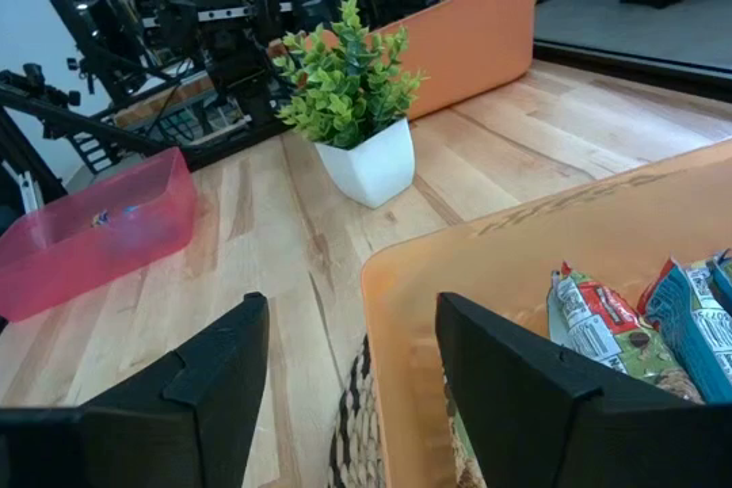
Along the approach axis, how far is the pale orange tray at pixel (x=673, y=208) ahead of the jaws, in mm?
110 millimetres.

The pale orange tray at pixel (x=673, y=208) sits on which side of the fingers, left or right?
Right.

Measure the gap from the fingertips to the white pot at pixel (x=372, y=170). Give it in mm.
290 millimetres.

